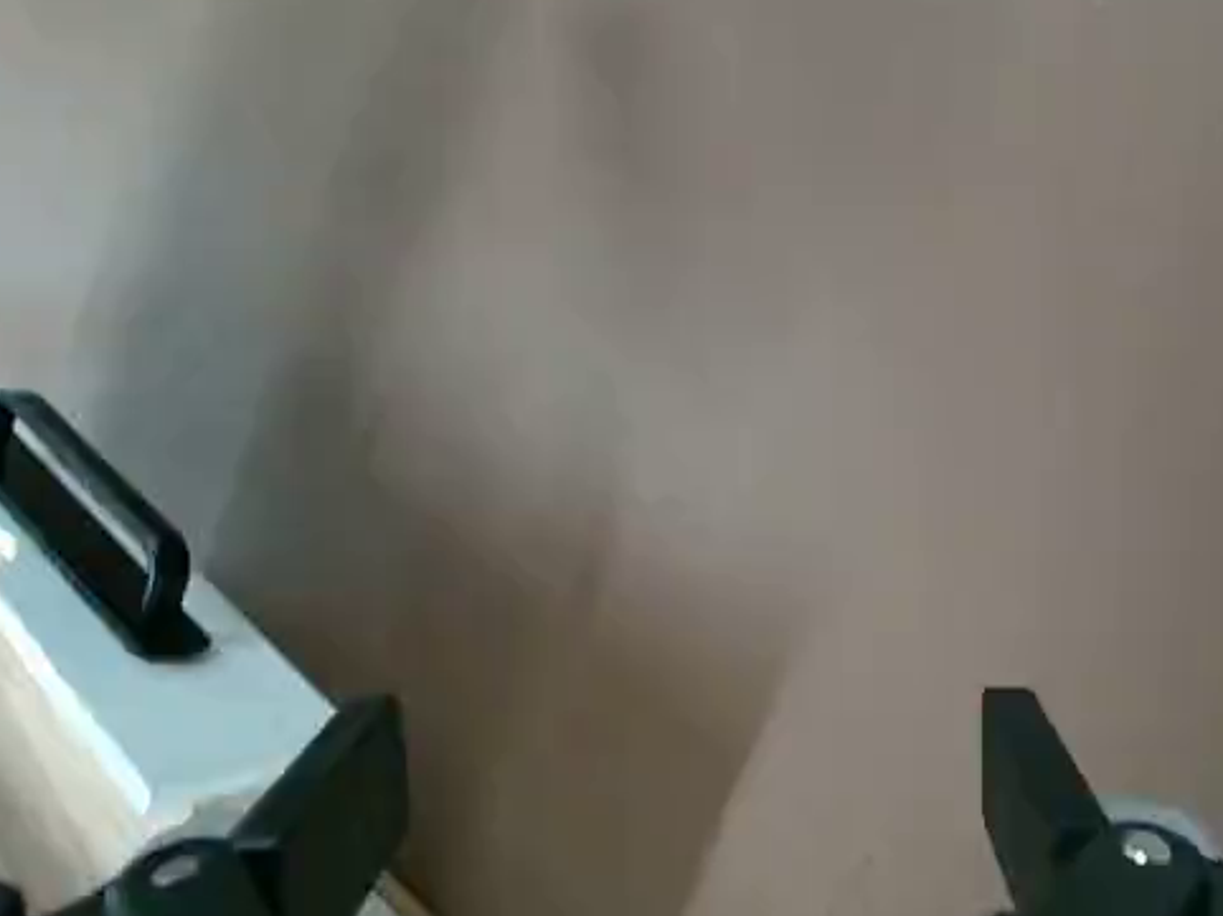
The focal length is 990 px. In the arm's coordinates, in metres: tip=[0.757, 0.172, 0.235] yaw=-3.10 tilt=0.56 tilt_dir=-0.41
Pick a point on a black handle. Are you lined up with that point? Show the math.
Black handle: pixel (138, 600)
Spot straight below the gripper: (1045, 565)
Gap right in the image ≈ -0.309 m
Gap up in the image ≈ -0.014 m
Image right, in the arm's axes = (cos(yaw), sin(yaw)) = (cos(-3.10), sin(-3.10)) = (-0.999, -0.042)
Image up, in the arm's axes = (-sin(yaw), cos(yaw)) = (0.042, -0.999)
Move = gap right × image right + gap up × image up = -0.309 × (-0.999, -0.042) + (-0.014) × (0.042, -0.999) = (0.308, 0.027) m
Target = tip + move = (0.757, 0.172) + (0.308, 0.027) = (1.065, 0.199) m
Distance to move = √(0.308² + 0.027²) = 0.309 m
Lined up (within 0.02 m)? 0.309 ≥ 0.02, so no
